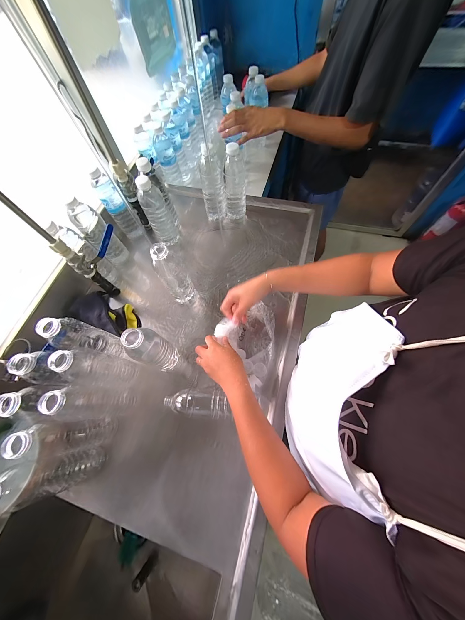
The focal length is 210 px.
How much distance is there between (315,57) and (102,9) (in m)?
0.67

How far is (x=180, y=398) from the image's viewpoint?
0.46 meters

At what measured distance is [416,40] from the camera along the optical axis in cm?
52.7

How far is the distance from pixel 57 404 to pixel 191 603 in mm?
902

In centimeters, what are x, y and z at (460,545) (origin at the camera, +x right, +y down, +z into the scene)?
(13.9, 14.3, 13.1)

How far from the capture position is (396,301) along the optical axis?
0.903 ft

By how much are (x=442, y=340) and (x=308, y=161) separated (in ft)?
2.79

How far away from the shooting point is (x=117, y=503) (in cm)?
42.7

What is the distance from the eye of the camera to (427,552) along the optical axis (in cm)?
13.7

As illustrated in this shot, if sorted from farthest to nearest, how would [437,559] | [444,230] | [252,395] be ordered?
[444,230] → [252,395] → [437,559]

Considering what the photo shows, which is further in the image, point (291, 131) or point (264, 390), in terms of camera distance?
point (291, 131)

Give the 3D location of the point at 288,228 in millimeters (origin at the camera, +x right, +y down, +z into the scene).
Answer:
(173, -252, 665)

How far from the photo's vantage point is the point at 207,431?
46.3 centimetres

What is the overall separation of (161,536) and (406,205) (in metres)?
2.29

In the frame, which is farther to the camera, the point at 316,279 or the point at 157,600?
the point at 157,600

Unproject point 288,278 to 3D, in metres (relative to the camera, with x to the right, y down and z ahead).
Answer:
(0.117, -0.066, 0.453)

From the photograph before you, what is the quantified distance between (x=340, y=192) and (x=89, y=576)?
1.56 metres

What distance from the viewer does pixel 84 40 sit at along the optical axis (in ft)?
1.92

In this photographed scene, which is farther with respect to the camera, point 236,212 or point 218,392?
point 236,212

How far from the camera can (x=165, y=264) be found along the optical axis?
0.42 m

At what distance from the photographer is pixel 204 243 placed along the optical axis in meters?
0.65

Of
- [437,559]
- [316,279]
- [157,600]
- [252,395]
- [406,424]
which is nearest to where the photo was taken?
[437,559]

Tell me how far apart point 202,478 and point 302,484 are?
0.22m
